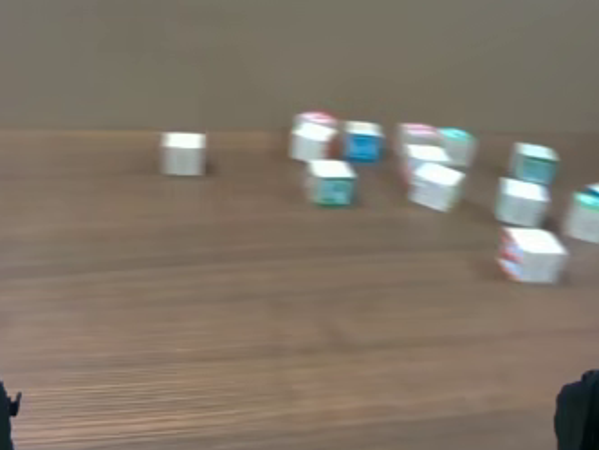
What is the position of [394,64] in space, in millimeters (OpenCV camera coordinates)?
(102, -174, 625)

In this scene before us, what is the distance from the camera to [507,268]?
446 mm

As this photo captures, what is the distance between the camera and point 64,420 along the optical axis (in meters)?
0.302

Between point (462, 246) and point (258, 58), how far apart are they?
0.282m

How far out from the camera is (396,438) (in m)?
0.312

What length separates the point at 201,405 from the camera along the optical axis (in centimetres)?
31.9

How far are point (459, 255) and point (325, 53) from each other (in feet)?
0.872

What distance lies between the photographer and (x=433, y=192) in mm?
518

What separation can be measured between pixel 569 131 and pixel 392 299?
435mm

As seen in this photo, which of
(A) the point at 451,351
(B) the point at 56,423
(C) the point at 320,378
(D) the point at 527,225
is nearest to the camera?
(B) the point at 56,423

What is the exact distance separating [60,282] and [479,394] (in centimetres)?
27.5

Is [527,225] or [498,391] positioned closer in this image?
[498,391]

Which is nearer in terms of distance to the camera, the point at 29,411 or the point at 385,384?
the point at 29,411

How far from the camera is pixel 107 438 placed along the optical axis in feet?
0.972

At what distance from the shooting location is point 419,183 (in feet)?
1.716

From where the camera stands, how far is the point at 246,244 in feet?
1.480

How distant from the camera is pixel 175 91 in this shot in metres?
0.598

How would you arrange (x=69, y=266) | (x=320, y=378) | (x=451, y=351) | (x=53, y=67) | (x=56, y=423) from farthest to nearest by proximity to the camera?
1. (x=53, y=67)
2. (x=69, y=266)
3. (x=451, y=351)
4. (x=320, y=378)
5. (x=56, y=423)

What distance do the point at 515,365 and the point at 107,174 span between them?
0.371 meters

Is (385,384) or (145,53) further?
(145,53)

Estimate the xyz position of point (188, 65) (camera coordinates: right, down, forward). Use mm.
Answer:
(-113, -161, 586)

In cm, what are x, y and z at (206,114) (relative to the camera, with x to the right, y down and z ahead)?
(-9.9, -11.7, 61.8)

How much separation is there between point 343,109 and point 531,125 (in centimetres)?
23.6
